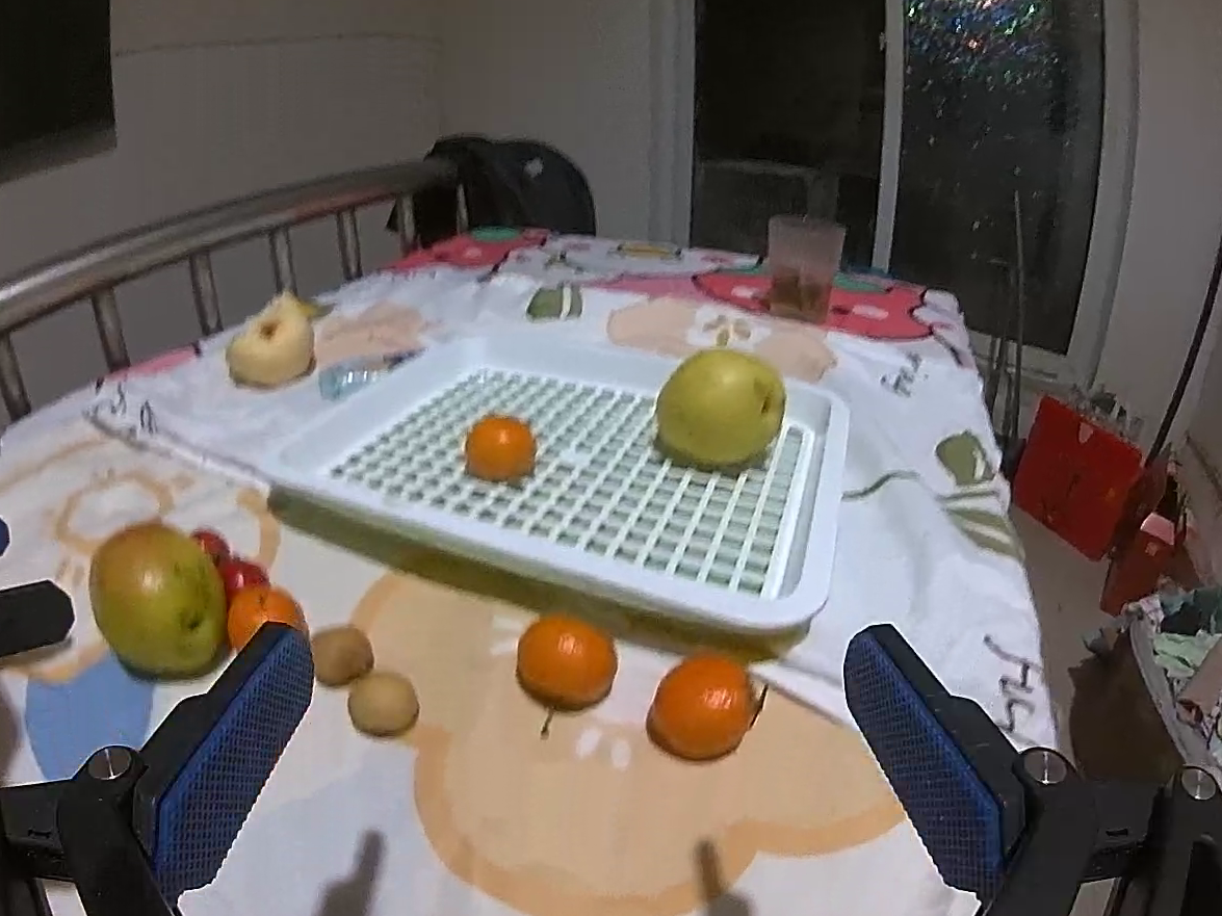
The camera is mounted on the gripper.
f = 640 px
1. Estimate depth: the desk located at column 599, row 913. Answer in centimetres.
16.4 centimetres
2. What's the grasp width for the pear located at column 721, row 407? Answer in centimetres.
7.3 centimetres
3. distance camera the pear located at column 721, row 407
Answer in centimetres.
34.3 centimetres
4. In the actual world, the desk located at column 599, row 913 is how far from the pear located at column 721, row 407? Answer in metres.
0.257 metres
